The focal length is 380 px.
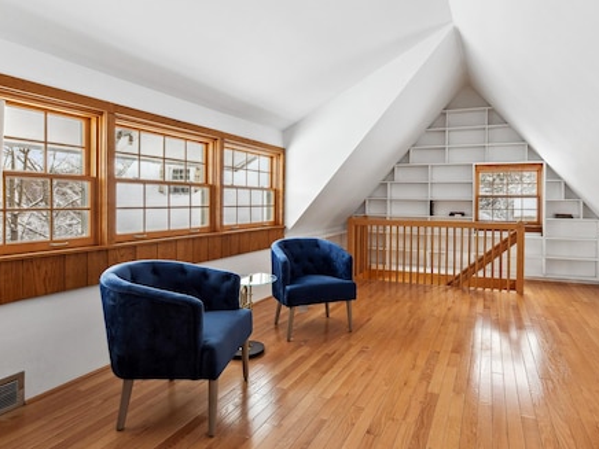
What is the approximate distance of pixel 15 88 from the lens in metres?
2.36

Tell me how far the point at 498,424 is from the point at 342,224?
15.8 ft

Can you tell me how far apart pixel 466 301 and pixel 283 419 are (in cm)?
304

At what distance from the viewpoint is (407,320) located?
12.3ft

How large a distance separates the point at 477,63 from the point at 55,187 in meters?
4.37

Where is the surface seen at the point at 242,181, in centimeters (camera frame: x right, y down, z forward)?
(-63, -51, 454)

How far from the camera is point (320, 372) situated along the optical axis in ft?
8.85

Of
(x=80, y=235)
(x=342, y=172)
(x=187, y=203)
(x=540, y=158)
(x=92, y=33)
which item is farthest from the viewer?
(x=540, y=158)

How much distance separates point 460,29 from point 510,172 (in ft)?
10.3

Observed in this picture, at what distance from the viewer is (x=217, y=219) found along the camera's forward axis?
4032mm

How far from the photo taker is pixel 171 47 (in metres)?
2.69

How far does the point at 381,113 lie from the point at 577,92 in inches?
73.1

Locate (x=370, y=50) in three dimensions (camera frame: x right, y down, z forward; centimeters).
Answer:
(69, -167, 346)

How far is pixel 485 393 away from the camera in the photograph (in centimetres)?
228

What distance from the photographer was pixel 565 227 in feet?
17.3

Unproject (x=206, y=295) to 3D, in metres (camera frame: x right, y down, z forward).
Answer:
(-0.60, 0.47, 2.69)

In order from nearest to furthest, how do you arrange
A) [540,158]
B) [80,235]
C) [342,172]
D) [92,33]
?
[92,33] < [80,235] < [342,172] < [540,158]

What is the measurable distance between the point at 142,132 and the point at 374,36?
2.18 metres

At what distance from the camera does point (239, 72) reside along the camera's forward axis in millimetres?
3256

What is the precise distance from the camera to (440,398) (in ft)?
7.41

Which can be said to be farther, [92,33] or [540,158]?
[540,158]

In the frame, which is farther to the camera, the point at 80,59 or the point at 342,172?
the point at 342,172
